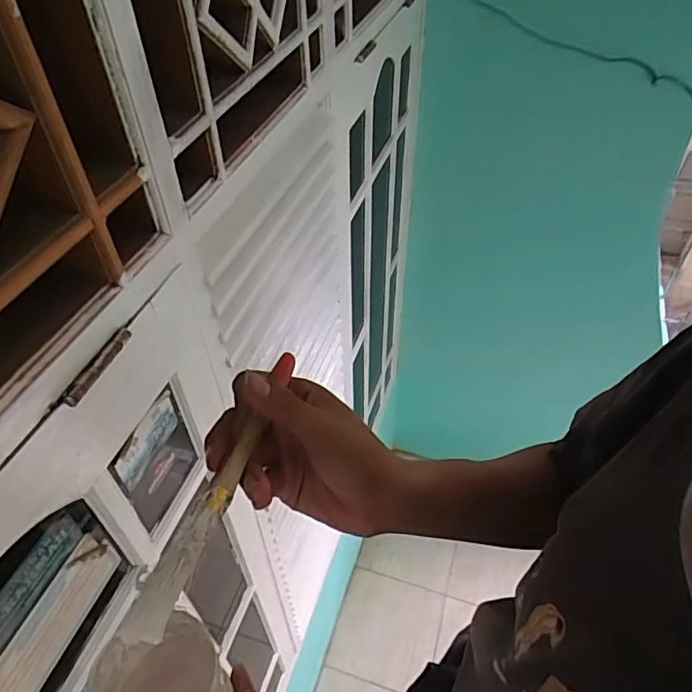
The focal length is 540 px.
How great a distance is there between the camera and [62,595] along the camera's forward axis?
0.51 metres

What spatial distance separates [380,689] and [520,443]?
1342mm

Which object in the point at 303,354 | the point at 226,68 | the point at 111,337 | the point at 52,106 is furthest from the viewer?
the point at 303,354

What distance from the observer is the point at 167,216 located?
1.720ft

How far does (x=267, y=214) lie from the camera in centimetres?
71.1

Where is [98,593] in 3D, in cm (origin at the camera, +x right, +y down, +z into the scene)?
(-25.4, 25.4, 56.0)

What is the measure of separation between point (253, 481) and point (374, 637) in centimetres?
206.6

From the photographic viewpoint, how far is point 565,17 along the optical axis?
909 mm

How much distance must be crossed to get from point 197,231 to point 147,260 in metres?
0.09

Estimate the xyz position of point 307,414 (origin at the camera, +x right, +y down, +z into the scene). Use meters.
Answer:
(-0.022, 0.039, 0.314)

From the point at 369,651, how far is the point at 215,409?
172.8 cm

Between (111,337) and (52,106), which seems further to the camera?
(111,337)

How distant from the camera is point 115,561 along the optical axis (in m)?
0.57

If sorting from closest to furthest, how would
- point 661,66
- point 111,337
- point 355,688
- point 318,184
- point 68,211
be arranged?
point 68,211 < point 111,337 < point 318,184 < point 661,66 < point 355,688

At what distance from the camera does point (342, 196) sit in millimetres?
994

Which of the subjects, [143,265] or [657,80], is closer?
[143,265]

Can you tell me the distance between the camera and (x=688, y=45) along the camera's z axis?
3.697 feet

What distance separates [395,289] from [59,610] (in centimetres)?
140.3

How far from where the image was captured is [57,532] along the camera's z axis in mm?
481

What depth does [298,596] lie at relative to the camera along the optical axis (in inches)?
60.21

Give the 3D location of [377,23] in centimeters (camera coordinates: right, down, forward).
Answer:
(4.9, -50.7, 85.7)

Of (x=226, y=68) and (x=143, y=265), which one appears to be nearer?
(x=143, y=265)

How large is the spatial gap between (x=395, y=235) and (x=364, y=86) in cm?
60.4
